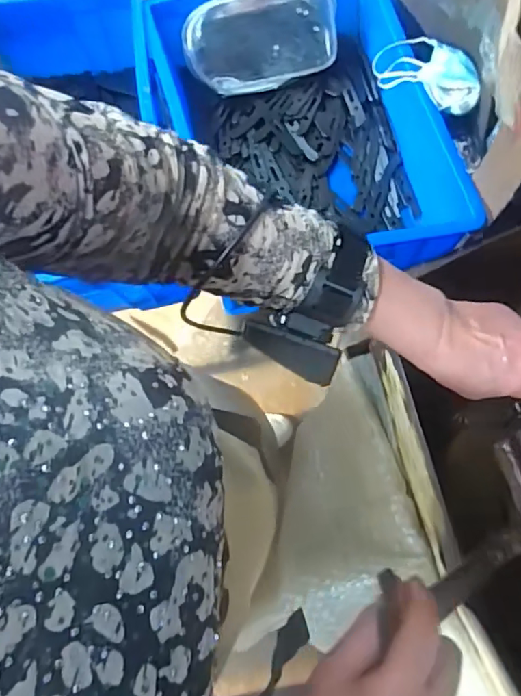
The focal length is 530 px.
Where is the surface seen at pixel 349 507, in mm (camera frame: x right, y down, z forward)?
(100, 168, 564)

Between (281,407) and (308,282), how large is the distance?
0.978 m

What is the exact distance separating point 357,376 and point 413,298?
8.07 inches

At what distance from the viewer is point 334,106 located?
0.739 m

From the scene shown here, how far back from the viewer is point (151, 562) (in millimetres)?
195

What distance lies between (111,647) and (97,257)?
181mm

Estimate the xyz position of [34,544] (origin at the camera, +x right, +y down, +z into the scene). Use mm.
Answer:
(-68, 60, 175)

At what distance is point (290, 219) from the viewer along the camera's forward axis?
12.81 inches

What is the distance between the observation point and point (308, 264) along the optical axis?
330mm

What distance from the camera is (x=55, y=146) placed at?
0.750 ft

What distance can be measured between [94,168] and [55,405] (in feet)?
0.383

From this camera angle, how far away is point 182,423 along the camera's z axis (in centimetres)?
21.6

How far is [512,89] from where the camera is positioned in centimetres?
44.7

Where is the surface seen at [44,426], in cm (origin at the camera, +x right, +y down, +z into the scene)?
(-6.9, 2.5, 18.3)

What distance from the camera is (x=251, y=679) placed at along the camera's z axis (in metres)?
1.171

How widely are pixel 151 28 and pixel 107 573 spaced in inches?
28.67

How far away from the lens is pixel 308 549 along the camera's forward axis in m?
0.563
